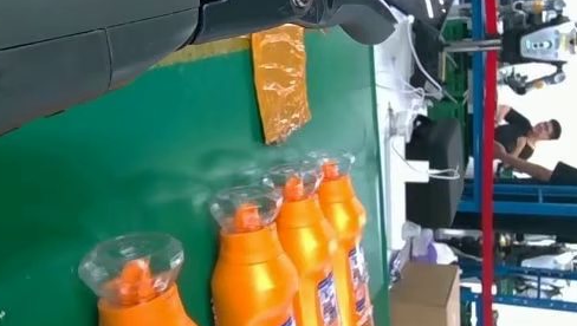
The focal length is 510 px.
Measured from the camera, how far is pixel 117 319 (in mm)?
313

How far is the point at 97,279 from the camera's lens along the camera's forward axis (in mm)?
312

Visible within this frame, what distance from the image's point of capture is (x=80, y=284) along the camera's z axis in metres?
0.320

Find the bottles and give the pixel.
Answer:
(265,312)

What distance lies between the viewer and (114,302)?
0.314 m
